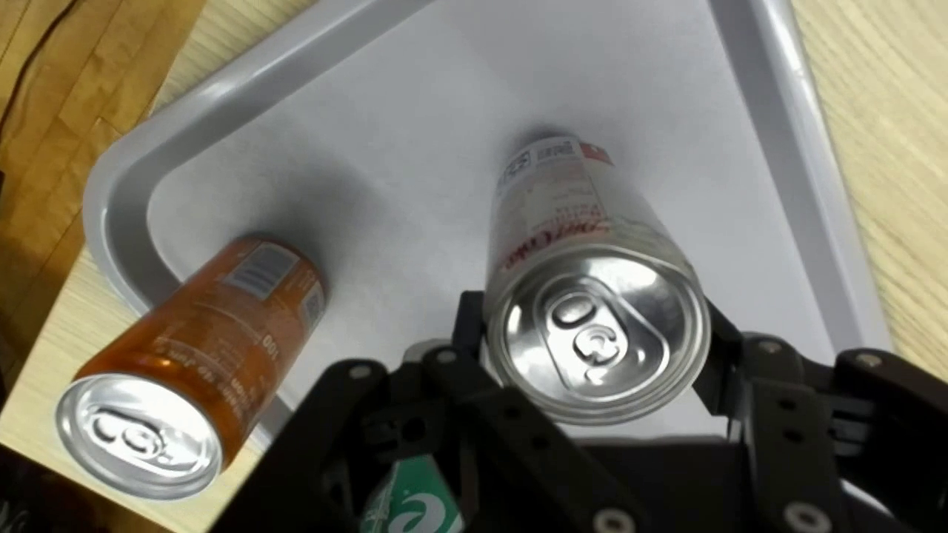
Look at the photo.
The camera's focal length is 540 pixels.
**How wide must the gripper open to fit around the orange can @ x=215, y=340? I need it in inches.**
approx. 2.1 inches

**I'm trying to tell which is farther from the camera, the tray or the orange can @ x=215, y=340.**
the tray

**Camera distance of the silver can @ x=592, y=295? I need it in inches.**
approx. 5.3 inches

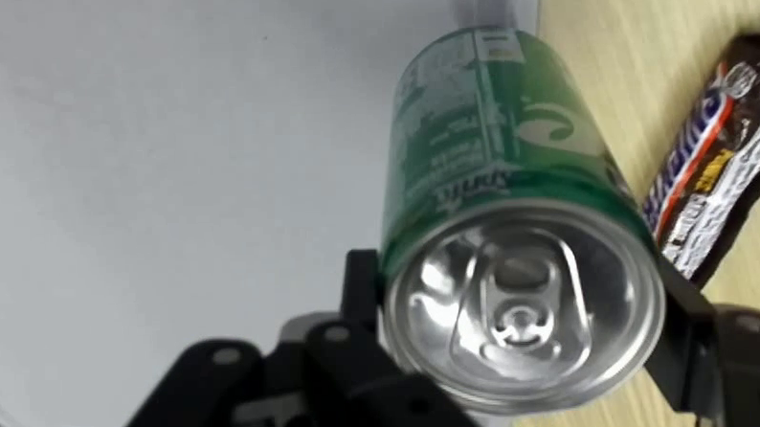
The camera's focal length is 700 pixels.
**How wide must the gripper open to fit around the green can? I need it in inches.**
approx. 2.1 inches

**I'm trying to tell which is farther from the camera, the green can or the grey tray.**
the grey tray

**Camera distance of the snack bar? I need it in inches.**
approx. 10.0 inches

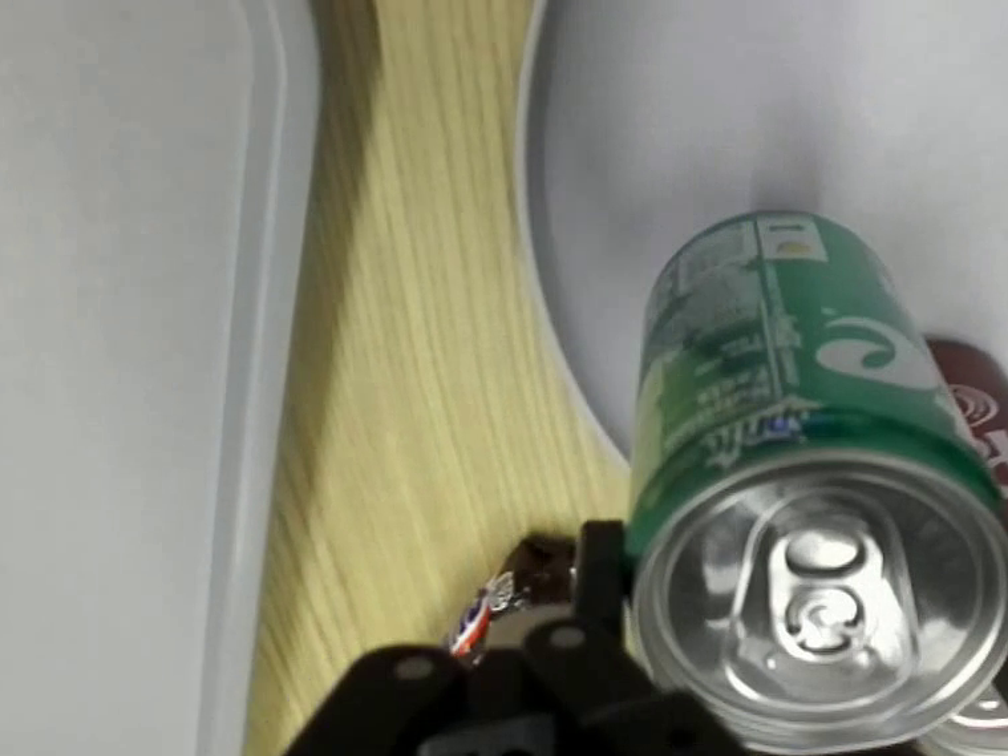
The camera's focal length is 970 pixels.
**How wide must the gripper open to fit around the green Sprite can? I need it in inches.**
approx. 2.0 inches

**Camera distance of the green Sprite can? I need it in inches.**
approx. 6.2 inches

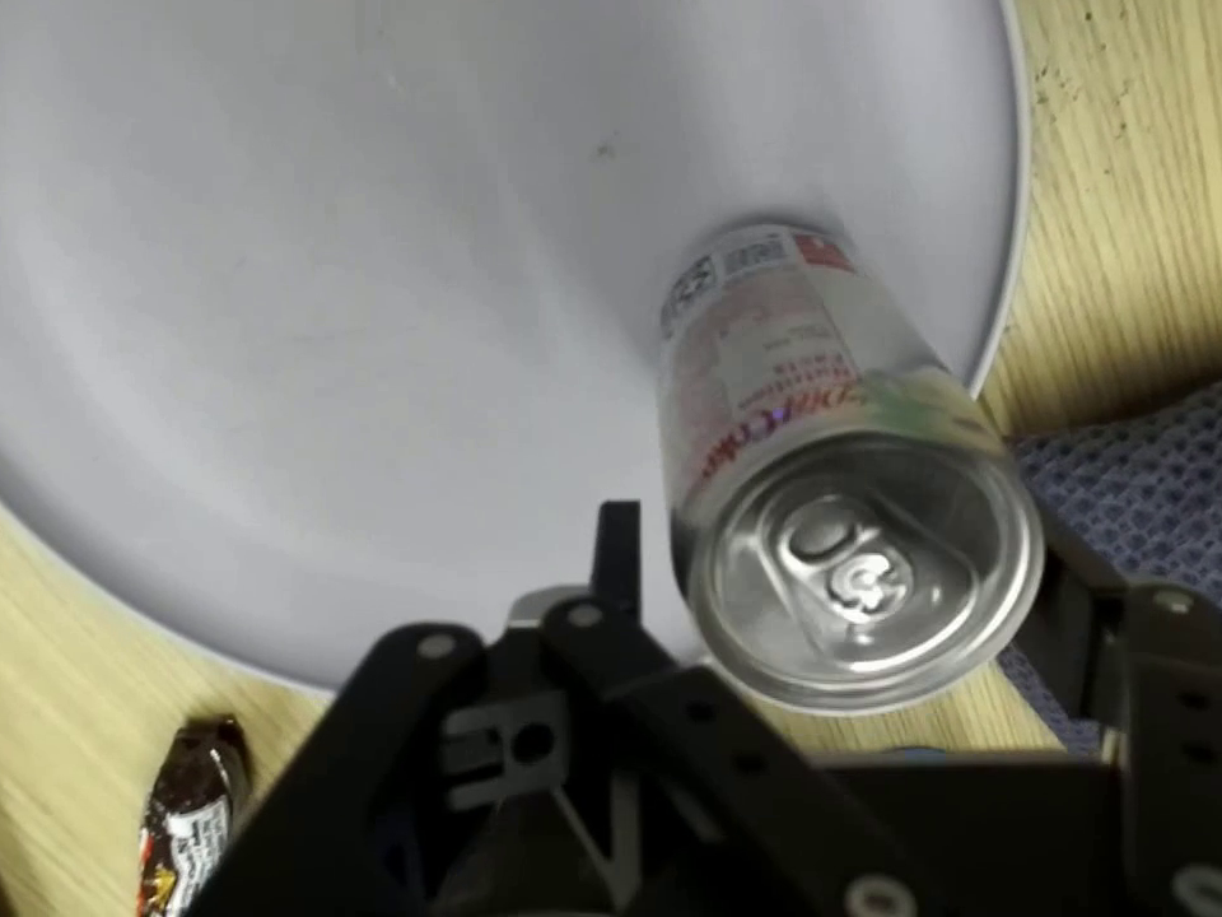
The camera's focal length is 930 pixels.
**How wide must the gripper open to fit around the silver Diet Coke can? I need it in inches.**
approx. 2.1 inches

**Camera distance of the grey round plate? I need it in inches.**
approx. 9.0 inches

